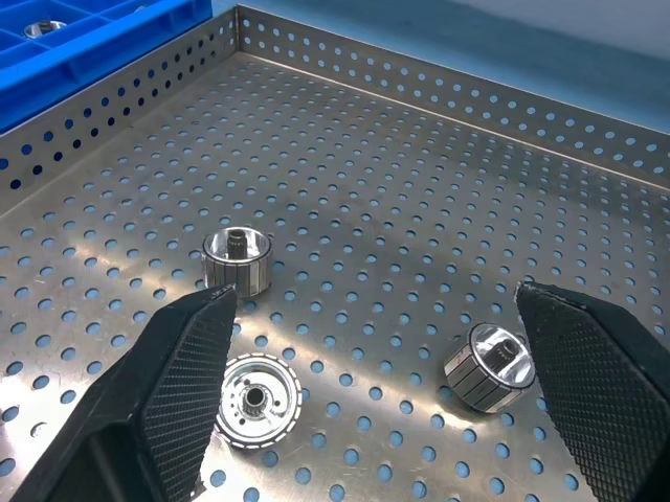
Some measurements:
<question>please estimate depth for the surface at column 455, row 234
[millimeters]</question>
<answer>about 304 mm</answer>
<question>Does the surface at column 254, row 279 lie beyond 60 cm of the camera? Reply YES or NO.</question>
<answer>NO</answer>
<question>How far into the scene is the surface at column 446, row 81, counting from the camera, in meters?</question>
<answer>about 0.393 m</answer>
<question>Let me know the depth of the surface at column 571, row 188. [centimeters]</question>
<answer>about 36.0 cm</answer>
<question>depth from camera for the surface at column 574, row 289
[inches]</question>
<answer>about 11.1 in</answer>
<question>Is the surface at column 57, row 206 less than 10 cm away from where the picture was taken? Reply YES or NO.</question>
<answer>NO</answer>
